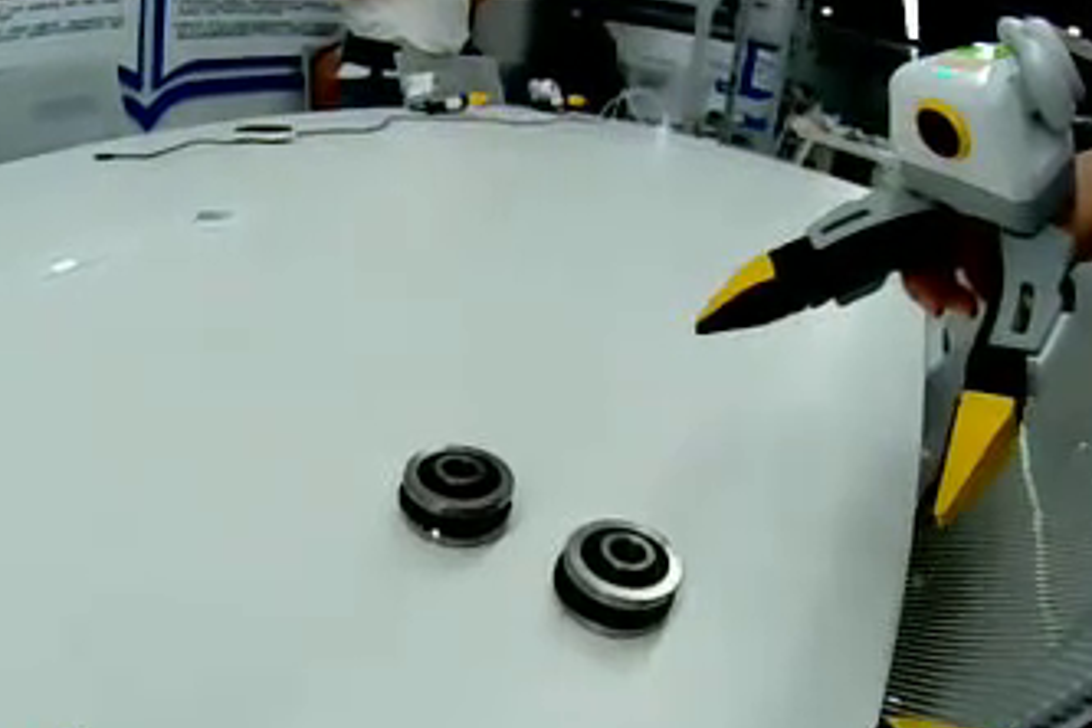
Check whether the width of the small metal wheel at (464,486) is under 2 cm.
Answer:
no
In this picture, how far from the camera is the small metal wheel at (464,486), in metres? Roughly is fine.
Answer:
The small metal wheel at (464,486) sits 0.25 m from the camera.
